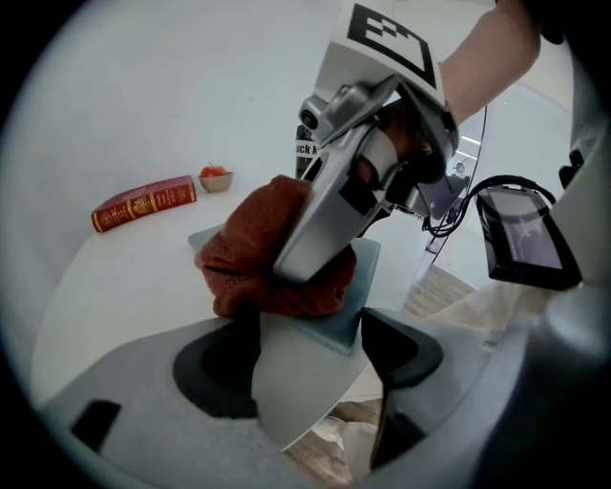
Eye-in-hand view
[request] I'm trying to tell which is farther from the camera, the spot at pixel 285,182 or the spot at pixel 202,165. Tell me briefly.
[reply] The spot at pixel 202,165, I'd say.
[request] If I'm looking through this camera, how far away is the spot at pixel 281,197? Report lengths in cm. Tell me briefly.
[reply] About 9.7 centimeters.
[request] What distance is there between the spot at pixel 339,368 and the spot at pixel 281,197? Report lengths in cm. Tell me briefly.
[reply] Close to 12.8 centimeters.
